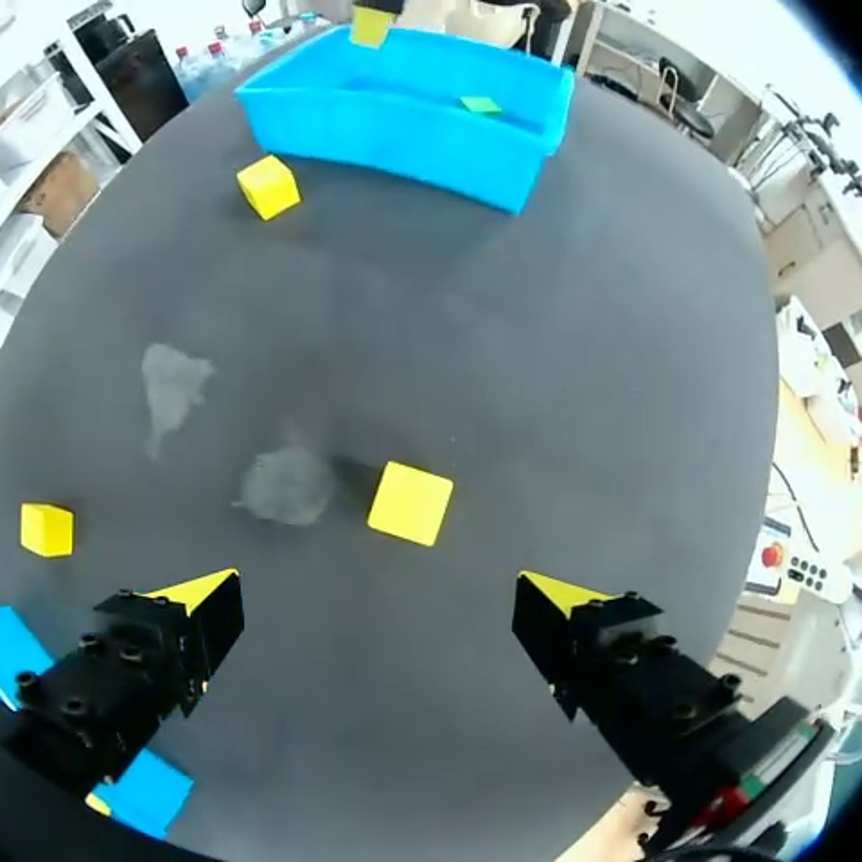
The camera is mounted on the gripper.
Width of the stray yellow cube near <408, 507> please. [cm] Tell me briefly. Approximately 3.0 centimeters.
